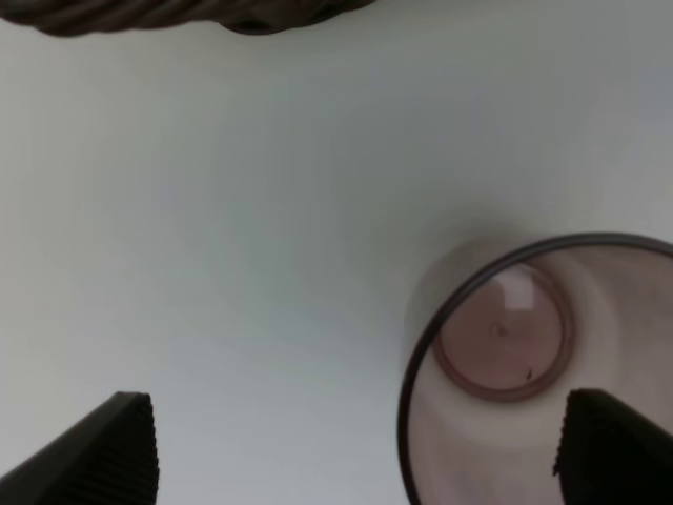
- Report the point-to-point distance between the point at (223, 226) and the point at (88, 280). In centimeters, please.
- Around 5.1 cm.
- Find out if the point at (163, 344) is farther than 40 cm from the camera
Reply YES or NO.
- NO.
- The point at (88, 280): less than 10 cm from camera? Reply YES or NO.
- NO.
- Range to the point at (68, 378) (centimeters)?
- Around 22.9 cm.
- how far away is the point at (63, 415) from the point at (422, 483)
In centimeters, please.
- Around 12.9 cm.
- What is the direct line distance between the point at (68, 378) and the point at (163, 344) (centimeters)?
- Around 3.6 cm.
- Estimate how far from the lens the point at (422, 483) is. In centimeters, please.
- Around 22.0 cm.
